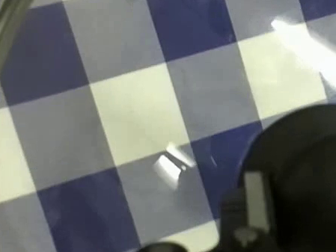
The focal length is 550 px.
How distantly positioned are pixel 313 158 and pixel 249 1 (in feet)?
0.527

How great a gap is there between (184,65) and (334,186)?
0.511 ft

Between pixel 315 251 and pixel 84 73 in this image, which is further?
pixel 84 73

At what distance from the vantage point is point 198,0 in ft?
0.963

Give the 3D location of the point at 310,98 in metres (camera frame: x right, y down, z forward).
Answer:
(0.080, -0.016, 0.299)

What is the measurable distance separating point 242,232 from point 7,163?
0.189 metres

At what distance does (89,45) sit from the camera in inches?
11.41

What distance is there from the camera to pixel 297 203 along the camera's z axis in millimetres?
153

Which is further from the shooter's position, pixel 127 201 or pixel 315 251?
pixel 127 201

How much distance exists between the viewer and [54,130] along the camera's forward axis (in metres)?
0.288

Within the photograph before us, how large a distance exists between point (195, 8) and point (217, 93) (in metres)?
0.046

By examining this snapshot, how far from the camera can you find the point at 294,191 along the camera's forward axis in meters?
0.153

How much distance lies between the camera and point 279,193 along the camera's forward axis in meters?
0.156

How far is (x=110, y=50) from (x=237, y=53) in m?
0.066

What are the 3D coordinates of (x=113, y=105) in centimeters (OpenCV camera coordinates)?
(-2.7, -1.0, 29.0)

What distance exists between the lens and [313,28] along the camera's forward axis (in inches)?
11.78

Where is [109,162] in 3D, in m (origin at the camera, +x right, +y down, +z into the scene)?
(-0.029, 0.019, 0.291)

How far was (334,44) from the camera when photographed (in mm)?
300

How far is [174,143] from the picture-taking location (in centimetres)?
29.3
